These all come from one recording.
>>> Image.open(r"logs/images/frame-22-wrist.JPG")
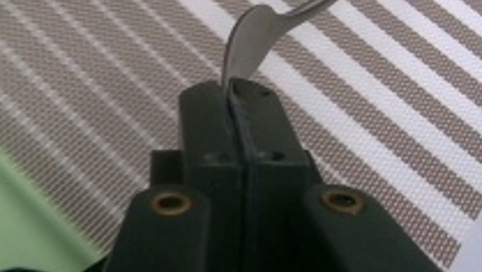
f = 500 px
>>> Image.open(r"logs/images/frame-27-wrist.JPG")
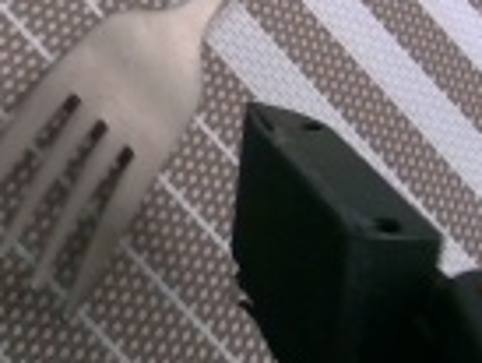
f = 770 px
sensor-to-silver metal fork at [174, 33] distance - 127 millimeters
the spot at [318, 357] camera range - 84 millimeters
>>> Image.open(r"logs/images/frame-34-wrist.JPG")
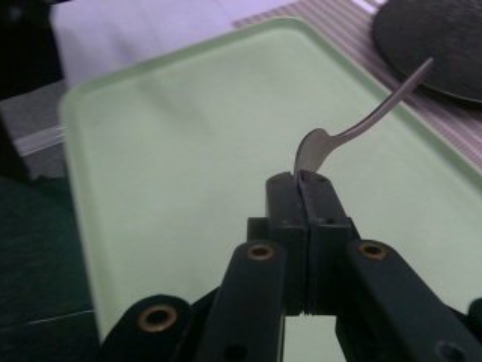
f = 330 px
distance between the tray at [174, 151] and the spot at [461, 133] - 239 millimeters
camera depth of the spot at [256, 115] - 292 millimeters
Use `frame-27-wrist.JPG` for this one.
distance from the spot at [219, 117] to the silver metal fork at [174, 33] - 16 millimeters
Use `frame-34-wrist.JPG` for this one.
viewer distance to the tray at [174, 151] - 280 millimeters
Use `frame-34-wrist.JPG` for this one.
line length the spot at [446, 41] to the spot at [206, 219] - 296 millimeters
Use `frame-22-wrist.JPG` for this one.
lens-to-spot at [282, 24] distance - 193 millimeters
